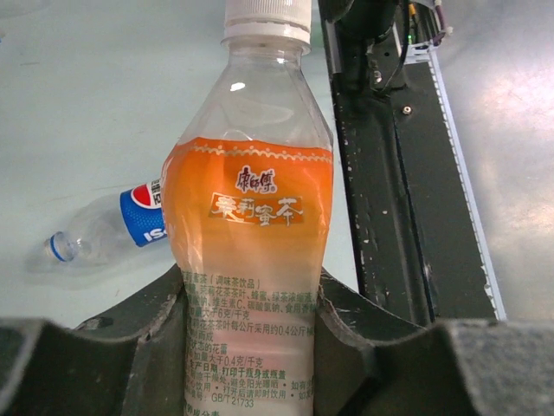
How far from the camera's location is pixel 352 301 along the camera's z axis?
90mm

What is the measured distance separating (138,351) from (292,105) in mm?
77

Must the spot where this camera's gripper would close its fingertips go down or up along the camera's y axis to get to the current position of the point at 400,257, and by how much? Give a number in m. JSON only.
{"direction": "down", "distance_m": 0.032}

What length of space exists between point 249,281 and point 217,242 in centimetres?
1.2

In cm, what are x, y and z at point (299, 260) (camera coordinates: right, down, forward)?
(0.5, 1.3, 9.2)

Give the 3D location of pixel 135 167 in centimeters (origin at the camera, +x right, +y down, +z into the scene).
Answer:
(-16.2, -4.6, 41.7)

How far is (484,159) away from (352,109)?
155 millimetres

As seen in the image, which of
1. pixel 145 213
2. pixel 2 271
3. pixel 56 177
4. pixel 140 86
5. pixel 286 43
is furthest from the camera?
pixel 140 86

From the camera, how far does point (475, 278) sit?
1.224 ft

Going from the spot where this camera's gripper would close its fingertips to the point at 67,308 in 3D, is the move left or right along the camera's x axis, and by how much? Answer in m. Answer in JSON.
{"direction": "left", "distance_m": 0.201}

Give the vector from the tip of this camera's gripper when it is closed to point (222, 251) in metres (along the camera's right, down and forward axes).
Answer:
(-0.003, -0.007, -0.059)

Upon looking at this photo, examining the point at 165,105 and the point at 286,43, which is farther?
the point at 165,105

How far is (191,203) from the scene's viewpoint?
0.09 m

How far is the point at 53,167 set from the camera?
0.42m

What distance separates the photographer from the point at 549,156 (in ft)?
1.39

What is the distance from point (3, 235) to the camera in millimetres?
387

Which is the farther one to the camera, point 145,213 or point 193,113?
point 193,113

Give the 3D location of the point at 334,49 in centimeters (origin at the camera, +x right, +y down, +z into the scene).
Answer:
(7.2, -19.9, 47.3)

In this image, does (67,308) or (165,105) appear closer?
(67,308)

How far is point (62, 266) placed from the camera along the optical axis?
37.7 centimetres

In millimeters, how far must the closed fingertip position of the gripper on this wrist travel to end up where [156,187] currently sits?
232

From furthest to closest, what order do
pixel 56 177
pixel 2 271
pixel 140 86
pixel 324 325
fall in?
pixel 140 86, pixel 56 177, pixel 2 271, pixel 324 325

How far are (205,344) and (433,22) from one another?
0.53m

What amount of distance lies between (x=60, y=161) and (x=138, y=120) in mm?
103

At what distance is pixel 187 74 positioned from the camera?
464 mm

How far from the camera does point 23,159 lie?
420 mm

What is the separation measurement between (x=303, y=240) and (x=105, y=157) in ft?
1.29
